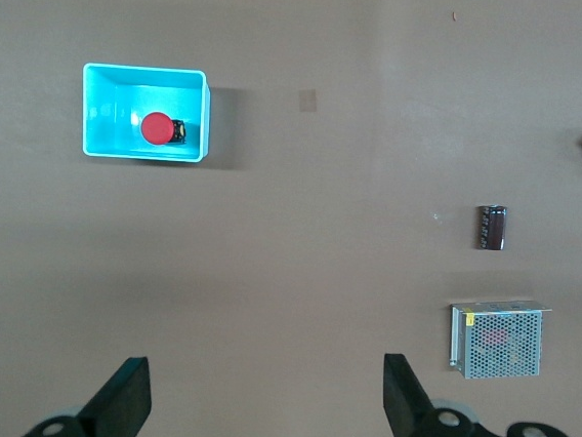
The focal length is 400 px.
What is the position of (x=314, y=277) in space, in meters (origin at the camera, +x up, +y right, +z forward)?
(-0.085, 0.033, 0.575)

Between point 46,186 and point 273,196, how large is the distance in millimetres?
315

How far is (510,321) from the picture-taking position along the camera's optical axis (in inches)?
21.75

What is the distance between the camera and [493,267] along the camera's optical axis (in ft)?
1.90

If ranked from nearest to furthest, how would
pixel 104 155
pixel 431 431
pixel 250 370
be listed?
1. pixel 431 431
2. pixel 104 155
3. pixel 250 370

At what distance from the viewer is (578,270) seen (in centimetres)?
58.1

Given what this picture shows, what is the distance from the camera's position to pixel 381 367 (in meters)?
0.59

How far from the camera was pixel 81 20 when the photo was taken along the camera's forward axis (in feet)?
1.72

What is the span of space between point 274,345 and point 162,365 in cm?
16.8

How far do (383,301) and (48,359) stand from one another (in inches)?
19.66

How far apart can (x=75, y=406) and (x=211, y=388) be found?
205 millimetres

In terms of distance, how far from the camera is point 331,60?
0.54 meters

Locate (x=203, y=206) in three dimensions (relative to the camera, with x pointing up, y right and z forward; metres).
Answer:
(0.017, -0.123, 0.559)

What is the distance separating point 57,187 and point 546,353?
0.76 meters

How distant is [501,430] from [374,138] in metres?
0.49

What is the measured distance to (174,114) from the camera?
1.780ft

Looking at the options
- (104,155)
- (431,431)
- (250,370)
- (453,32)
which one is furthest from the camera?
(250,370)

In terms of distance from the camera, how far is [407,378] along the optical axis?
12.8 centimetres

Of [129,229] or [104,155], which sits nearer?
[104,155]

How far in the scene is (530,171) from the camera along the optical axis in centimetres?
56.2

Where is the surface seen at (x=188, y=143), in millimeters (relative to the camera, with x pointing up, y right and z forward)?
(104, -142, 548)

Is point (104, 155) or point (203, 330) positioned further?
point (203, 330)

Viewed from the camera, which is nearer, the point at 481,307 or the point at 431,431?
the point at 431,431
